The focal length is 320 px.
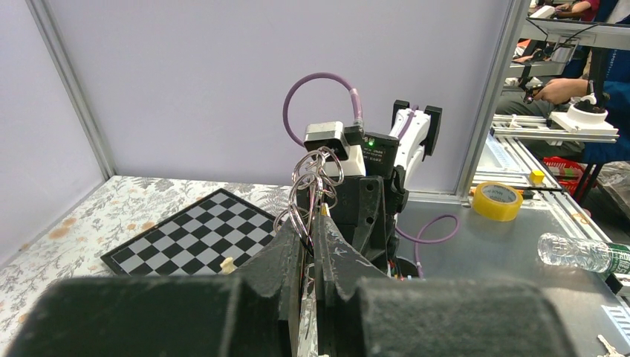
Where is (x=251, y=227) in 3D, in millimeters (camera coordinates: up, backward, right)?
(-105, -731, -149)

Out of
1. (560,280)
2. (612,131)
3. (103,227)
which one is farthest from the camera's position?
(612,131)

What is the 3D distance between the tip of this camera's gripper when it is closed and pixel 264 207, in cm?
69.5

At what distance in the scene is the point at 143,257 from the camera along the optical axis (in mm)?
658

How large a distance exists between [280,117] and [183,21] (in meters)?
0.308

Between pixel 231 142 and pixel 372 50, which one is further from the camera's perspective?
pixel 231 142

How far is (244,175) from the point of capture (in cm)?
93.1

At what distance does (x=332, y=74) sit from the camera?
29.25 inches

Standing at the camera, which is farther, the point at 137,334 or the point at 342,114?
the point at 342,114

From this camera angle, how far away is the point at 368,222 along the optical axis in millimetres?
313

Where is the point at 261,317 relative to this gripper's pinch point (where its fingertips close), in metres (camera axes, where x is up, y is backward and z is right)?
(0.000, 0.106, -0.005)

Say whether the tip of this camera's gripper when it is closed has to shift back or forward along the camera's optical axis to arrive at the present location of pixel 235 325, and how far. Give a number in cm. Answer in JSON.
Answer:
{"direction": "back", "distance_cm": 11.8}

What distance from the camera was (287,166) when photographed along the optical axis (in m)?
0.898

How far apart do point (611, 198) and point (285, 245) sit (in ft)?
8.176

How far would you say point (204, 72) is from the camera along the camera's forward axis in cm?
78.0

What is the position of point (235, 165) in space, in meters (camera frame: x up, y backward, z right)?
(0.047, -0.916, -0.233)

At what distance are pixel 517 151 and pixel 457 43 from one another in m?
0.580

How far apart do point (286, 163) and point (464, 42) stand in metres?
0.516

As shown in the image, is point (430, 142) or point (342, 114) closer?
point (430, 142)

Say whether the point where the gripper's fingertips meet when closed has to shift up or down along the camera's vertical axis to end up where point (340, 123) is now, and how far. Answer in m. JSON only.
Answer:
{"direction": "up", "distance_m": 0.078}

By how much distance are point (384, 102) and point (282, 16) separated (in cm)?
30.0

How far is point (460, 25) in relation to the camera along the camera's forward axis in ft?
2.156

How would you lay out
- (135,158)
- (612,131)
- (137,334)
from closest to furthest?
(137,334) → (135,158) → (612,131)

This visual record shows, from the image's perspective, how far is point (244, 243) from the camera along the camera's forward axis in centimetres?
69.1

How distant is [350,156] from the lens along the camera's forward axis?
341 mm

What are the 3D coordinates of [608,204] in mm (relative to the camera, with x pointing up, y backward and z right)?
(-142, -2027, 1871)

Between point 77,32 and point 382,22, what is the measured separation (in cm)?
72.1
